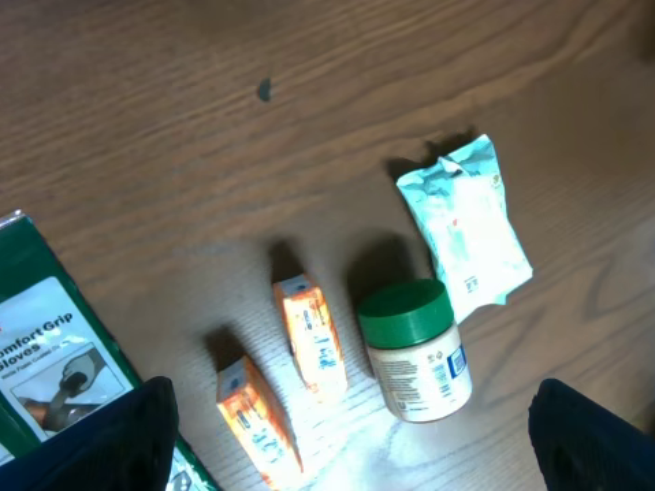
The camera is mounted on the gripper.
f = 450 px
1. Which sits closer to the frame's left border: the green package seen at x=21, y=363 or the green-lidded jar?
the green package
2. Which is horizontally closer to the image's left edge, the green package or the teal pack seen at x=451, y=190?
the green package
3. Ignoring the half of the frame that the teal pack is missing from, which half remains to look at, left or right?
right
